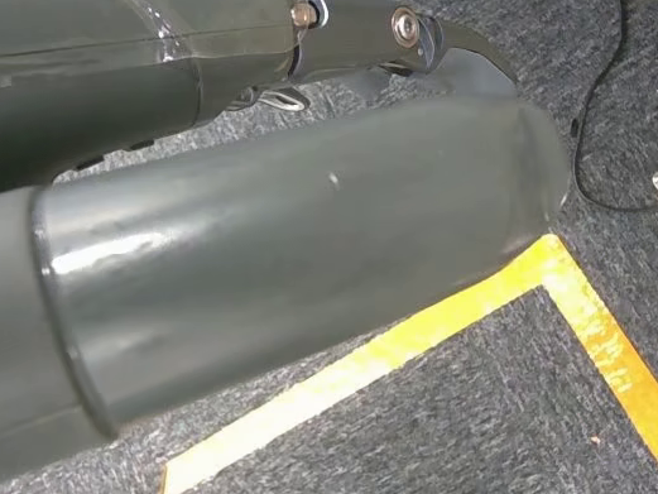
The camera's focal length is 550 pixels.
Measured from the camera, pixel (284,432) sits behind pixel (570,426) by 13.7 centimetres.
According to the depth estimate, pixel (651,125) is 59.2 centimetres from the camera.
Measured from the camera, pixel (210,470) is 74.8 centimetres away.
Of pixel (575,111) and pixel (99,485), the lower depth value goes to pixel (575,111).
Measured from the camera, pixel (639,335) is 56.1 centimetres away.
